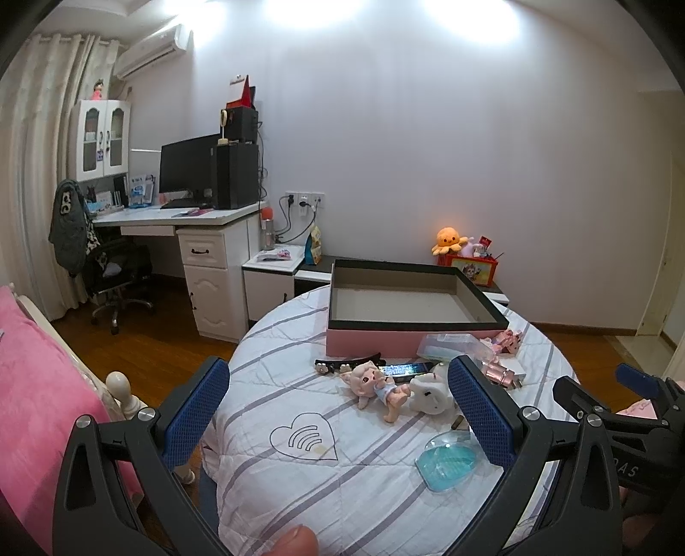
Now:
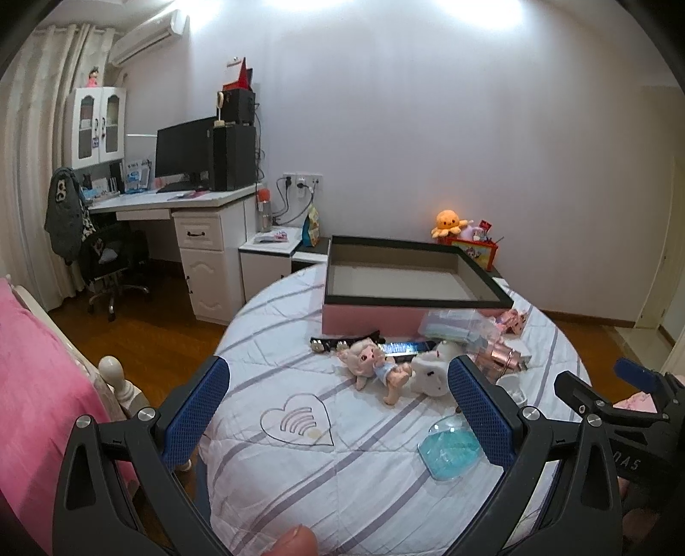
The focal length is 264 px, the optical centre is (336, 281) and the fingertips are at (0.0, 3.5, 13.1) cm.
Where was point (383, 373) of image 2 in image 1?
[383, 393]
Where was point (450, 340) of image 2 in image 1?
[446, 362]
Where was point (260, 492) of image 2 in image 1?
[269, 503]
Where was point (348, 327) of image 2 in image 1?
[350, 350]
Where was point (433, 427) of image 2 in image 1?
[429, 443]
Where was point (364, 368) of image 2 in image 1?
[366, 389]
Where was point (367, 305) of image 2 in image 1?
[368, 329]
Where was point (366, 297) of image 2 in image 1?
[368, 322]
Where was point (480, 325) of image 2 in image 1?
[475, 347]
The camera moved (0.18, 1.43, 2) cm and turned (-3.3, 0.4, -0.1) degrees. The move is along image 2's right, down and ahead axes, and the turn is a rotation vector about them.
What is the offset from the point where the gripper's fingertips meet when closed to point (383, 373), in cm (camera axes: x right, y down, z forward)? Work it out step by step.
Match in image 1: (383, 393)
Lens distortion: small
Corrected for the turn = (383, 393) rotated by (3.3, -0.4, 0.1) degrees = (380, 375)
Disparity in x = 380 - 383 = -3 px, too small to triangulate
Depth by eye: about 24.9 cm
Right of the camera: about 4.7 cm
Down from the camera: about 9.1 cm
From the fingertips = (right, down, depth) - fingertips = (4.7, 9.1, 24.9) - (0.0, 3.5, 13.1) = (4.7, 5.6, 11.8) cm
Between the fingers? no
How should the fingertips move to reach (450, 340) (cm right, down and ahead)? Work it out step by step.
Match in image 1: (446, 362)
Lens distortion: small
Corrected for the turn = (446, 362) rotated by (3.3, -0.4, 0.1) degrees = (442, 346)
Disparity in x = 442 - 450 = -8 px, too small to triangulate
Depth by eye: about 27.2 cm
Right of the camera: about 12.7 cm
Down from the camera: about 6.6 cm
From the fingertips = (right, down, depth) - fingertips = (12.7, 6.6, 27.2) - (0.0, 3.5, 13.1) = (12.7, 3.1, 14.1) cm
Between the fingers? no
